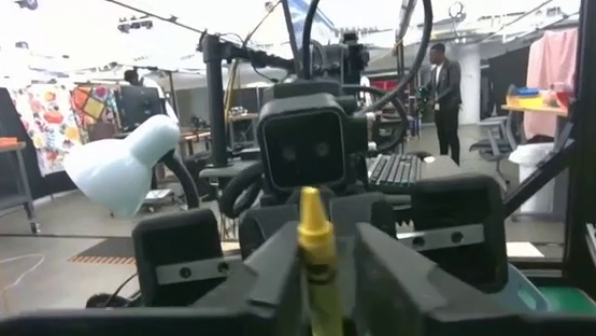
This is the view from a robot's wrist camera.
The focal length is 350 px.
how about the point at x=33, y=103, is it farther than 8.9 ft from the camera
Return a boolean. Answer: True
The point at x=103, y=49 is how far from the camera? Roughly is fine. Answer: 16 ft.
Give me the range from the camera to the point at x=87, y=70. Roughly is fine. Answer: 16 ft.
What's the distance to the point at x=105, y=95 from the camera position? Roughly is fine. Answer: 17 ft.
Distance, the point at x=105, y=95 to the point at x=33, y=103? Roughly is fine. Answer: 3 ft.
